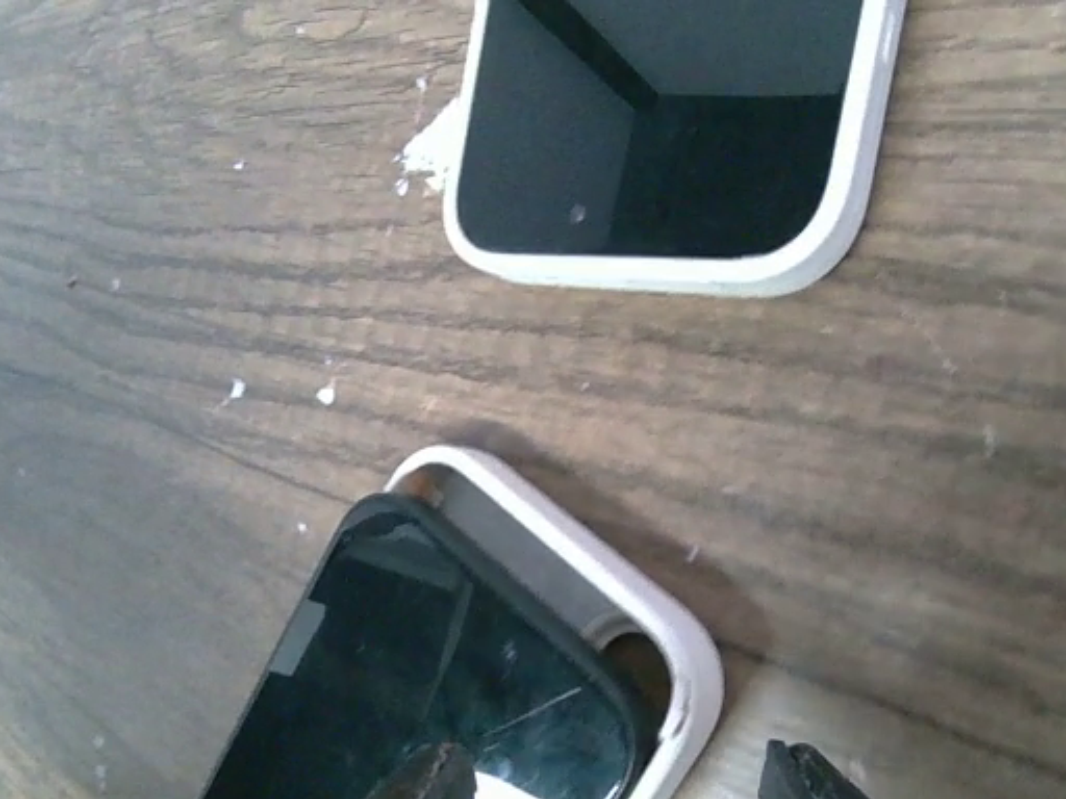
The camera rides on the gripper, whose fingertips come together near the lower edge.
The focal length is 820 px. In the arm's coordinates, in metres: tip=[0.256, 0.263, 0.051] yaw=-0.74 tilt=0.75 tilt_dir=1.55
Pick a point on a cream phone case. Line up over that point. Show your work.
Cream phone case: at (688, 679)
Spot straight below the gripper: (729, 745)
Error right in the image ≈ -0.003 m
Error up in the image ≈ 0.011 m
Image right, in the arm's axes = (cos(yaw), sin(yaw)) = (cos(-0.74), sin(-0.74)) = (0.738, -0.674)
Image up, in the arm's axes = (-sin(yaw), cos(yaw)) = (0.674, 0.738)
Move = error right × image right + error up × image up = -0.003 × (0.738, -0.674) + 0.011 × (0.674, 0.738) = (0.005, 0.010) m
Goal = tip + move = (0.256, 0.263) + (0.005, 0.010) = (0.261, 0.273) m
Distance to move = √(0.005² + 0.010²) = 0.011 m
Lined up already (within 0.02 m)? 0.011 < 0.02, so yes
